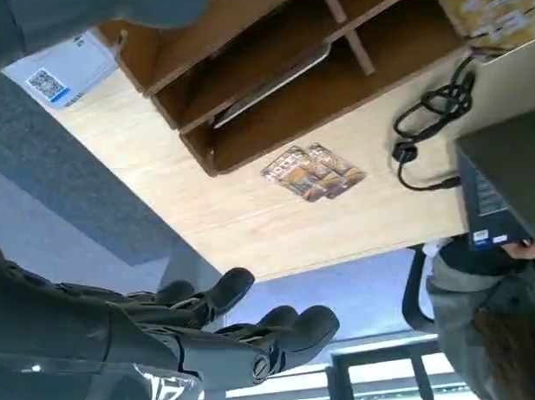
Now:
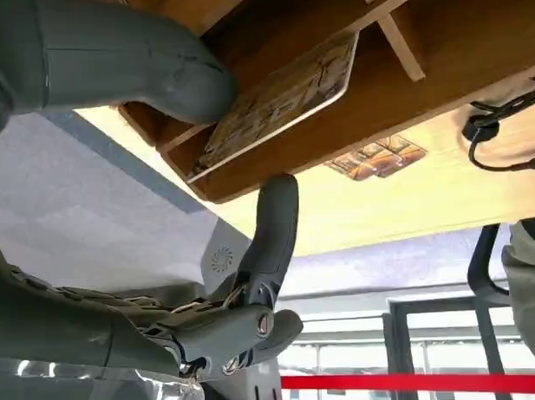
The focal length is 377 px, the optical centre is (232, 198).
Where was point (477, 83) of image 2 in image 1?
[405, 73]
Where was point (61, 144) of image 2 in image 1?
[0, 191]
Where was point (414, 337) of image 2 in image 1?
[357, 392]
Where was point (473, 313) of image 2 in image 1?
[408, 362]
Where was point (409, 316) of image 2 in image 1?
[351, 369]
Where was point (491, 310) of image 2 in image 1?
[424, 357]
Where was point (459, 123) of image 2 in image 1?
[388, 149]
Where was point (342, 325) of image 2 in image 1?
[287, 383]
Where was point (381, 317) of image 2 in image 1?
[324, 371]
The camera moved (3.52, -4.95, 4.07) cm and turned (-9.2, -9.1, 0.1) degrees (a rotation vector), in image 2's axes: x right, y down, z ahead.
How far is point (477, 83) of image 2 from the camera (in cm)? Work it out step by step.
Same point in image 1: (405, 73)
Lens distortion: small
With the camera's turn undone = (405, 73) rotated by (9.2, 9.1, -0.1) degrees = (501, -16)
Shift in y = -16 - 83 = -99 px
Pixels from centre = -16 - 198 = -214 px
Depth = (focal length * move down - pixels from centre * move ahead) / shift = (377 * (-4.95) - (-214) * 4.07) / (-99) = (-1866.15 - (-870.98)) / (-99) = -995.17 / (-99) = 10.1 cm
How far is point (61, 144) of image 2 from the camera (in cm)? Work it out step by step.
Same point in image 1: (0, 191)
Lens distortion: small
With the camera's turn undone = (0, 191) rotated by (9.2, 9.1, -0.1) degrees = (73, 133)
Shift in x = 73 - 61 = 12 px
Pixels from centre = 73 - 232 = -159 px
Depth = (focal length * move right - pixels from centre * move ahead) / shift = (377 * 3.52 - (-159) * 4.07) / 12 = (1327.04 - (-647.13)) / 12 = 1974.17 / 12 = 164.5 cm
